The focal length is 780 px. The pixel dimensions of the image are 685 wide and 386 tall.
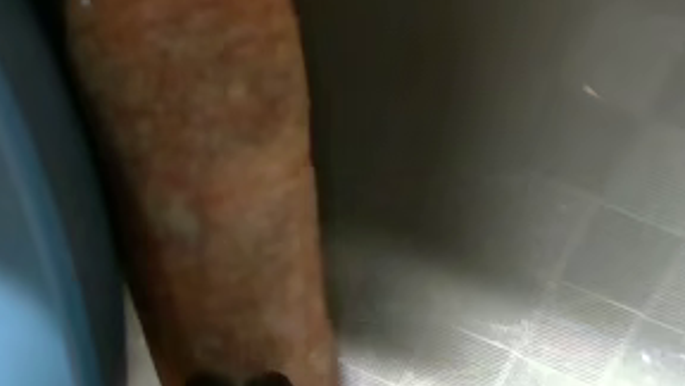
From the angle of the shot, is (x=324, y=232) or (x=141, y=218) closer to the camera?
(x=141, y=218)

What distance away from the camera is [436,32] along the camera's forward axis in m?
0.103

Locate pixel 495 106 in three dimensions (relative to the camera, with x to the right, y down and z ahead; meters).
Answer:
(0.020, -0.012, 0.105)

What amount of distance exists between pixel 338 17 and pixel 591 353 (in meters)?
0.059

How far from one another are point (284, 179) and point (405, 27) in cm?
2.8

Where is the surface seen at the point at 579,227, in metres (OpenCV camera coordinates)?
(0.031, 0.004, 0.110)

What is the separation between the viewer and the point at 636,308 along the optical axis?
0.371ft

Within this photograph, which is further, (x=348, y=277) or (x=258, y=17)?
(x=348, y=277)

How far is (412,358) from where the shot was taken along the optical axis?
0.386 feet

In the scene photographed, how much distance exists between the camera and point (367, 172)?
109mm

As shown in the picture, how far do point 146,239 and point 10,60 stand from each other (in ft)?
0.095

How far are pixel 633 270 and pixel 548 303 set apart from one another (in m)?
0.012

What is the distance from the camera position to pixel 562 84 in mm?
104

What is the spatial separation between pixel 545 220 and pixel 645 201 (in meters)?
0.013

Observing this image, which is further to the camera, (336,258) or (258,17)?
(336,258)

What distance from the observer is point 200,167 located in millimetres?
87

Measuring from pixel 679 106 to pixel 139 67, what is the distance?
0.068 metres

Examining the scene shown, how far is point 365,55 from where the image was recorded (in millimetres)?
104

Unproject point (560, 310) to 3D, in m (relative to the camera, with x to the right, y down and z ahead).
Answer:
(0.029, 0.016, 0.114)

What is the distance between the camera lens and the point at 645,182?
107 mm

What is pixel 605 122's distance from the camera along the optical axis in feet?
0.345
